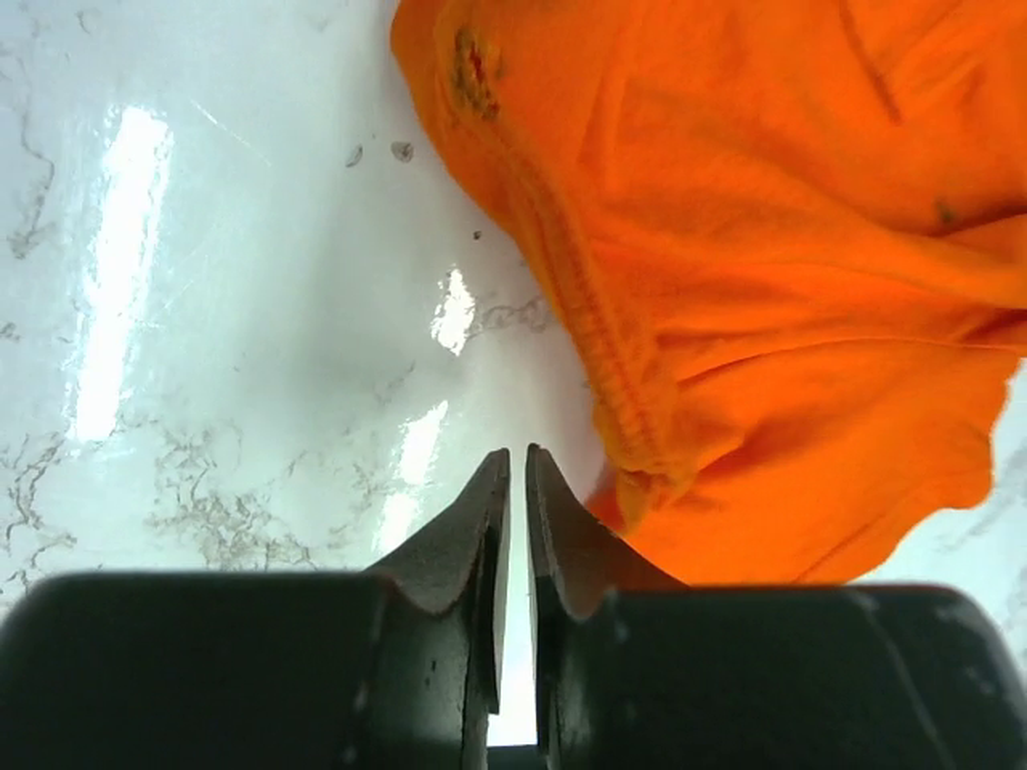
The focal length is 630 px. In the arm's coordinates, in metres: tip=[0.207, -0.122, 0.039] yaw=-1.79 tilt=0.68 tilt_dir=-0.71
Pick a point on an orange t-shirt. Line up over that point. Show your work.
Orange t-shirt: at (761, 201)
Going straight down, the gripper lands at: (473, 419)
Offset right in the picture ≈ 0.080 m
Offset up in the picture ≈ 0.060 m
Picture right, in the arm's axes = (cos(yaw), sin(yaw)) = (cos(-1.79), sin(-1.79)) = (-0.217, -0.976)
Picture up, in the arm's axes = (-sin(yaw), cos(yaw)) = (0.976, -0.217)
Move = offset right × picture right + offset up × picture up = 0.080 × (-0.217, -0.976) + 0.060 × (0.976, -0.217) = (0.041, -0.091) m
Goal = tip + move = (0.207, -0.122) + (0.041, -0.091) = (0.248, -0.213) m
Distance to move = √(0.041² + (-0.091)²) = 0.100 m
Lined up before the move (within 0.02 m)? 0.100 ≥ 0.02, so no
